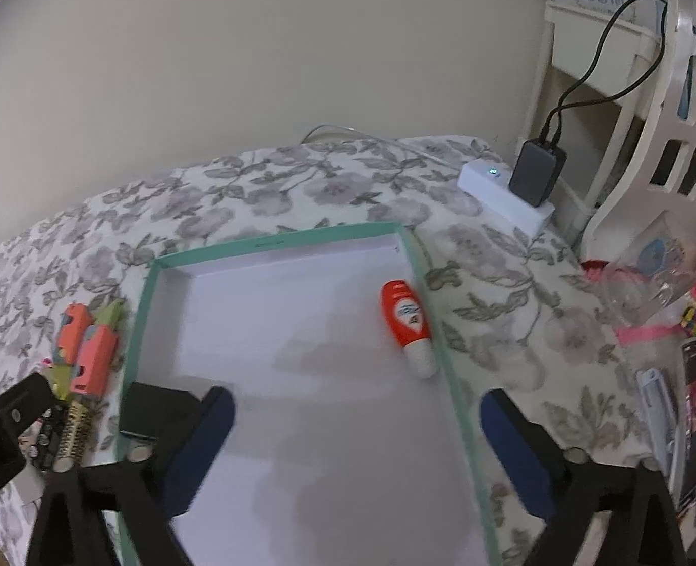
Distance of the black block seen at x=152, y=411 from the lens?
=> 16.2 cm
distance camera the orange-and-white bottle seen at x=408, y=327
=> 20.7 cm
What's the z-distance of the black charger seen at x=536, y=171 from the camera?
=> 25.3 cm
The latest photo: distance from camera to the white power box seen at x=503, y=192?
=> 29.8 cm
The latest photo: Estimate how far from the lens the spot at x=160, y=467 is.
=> 6.0 cm
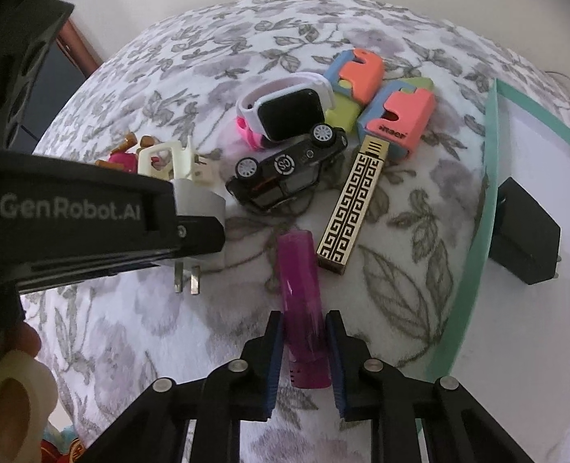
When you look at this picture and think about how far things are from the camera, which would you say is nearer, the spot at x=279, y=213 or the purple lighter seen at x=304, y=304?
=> the purple lighter seen at x=304, y=304
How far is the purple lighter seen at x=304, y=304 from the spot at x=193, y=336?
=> 7.1 cm
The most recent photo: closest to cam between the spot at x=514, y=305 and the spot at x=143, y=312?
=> the spot at x=514, y=305
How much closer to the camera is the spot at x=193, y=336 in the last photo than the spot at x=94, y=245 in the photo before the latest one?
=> 18.5 cm
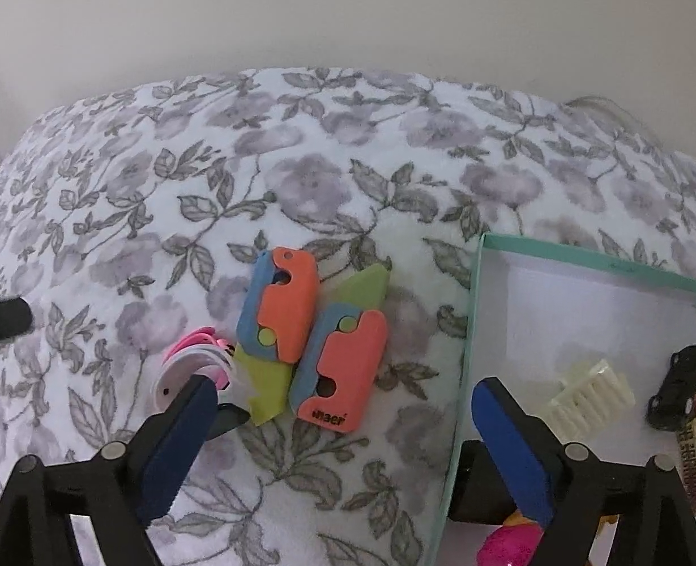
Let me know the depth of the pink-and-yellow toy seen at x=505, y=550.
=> 10.0 cm
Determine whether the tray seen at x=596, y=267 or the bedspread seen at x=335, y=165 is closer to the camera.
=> the tray
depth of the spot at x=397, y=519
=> 15.6 cm
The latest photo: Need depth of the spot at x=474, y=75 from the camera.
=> 33.9 cm
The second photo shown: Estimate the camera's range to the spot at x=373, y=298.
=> 11.9 cm
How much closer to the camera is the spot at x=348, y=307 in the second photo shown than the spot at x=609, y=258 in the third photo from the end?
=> 15.1 cm
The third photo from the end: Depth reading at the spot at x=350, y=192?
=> 33.8 cm
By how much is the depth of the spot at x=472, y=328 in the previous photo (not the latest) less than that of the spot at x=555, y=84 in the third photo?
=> 21.2 cm
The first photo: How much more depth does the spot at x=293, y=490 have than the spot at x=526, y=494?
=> 9.5 cm
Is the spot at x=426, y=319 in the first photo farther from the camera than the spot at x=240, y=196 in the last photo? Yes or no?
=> no
